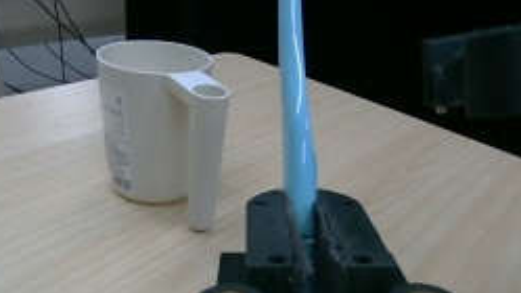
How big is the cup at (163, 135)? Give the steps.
Real span ≈ 11.7 cm
Edge pixels: (163, 42), (163, 201)
Span in the image = 201 - 42 = 159 px
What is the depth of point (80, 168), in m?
0.355
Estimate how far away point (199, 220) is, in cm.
30.0
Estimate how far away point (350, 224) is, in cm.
9.2
